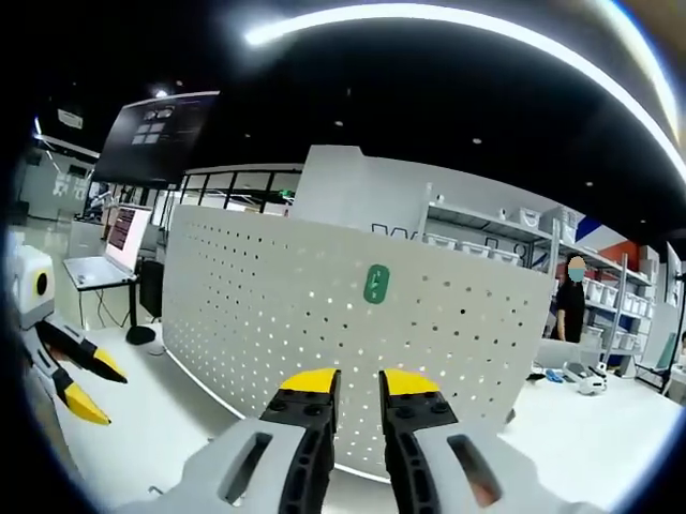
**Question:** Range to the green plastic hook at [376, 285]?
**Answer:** Approximately 0.26 metres.

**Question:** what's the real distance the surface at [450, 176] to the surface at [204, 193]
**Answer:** Approximately 5.28 metres.

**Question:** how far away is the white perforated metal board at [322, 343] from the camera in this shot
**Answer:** Approximately 0.27 metres.

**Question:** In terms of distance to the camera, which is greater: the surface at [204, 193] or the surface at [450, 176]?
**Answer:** The surface at [204, 193].

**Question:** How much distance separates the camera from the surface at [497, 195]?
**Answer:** Approximately 2.37 metres.

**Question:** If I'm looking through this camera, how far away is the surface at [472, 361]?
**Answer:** Approximately 0.22 metres.

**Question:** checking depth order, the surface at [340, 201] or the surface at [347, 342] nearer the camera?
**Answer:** The surface at [347, 342].

